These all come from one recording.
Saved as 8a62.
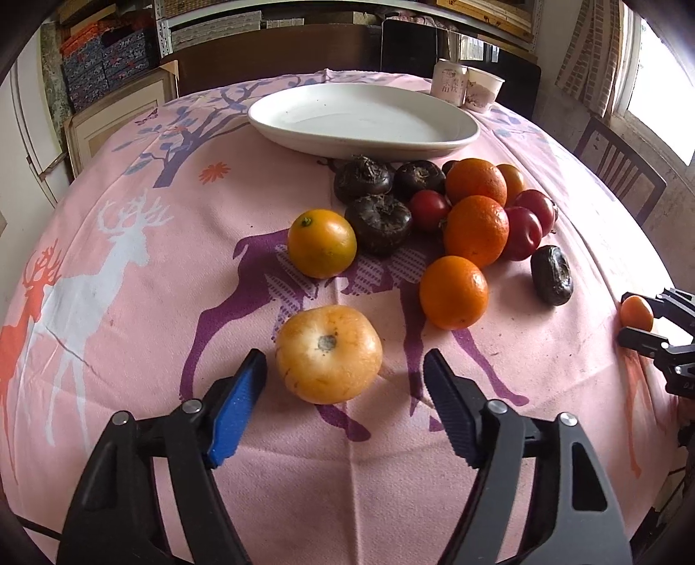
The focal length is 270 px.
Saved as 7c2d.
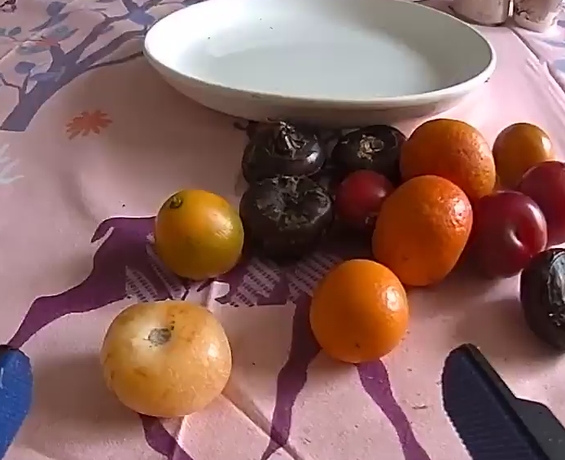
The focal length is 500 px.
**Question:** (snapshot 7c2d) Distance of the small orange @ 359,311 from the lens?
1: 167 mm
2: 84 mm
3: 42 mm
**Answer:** 1

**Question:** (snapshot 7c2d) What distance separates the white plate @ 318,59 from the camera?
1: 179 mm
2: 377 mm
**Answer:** 2

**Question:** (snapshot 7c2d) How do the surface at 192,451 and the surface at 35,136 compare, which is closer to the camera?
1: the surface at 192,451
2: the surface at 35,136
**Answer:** 1

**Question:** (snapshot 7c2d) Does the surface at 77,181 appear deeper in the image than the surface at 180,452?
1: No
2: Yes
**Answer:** 2

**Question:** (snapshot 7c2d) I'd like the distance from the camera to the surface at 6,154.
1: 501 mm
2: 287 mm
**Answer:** 2

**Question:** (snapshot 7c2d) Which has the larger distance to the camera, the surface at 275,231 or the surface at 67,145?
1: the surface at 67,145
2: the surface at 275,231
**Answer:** 1

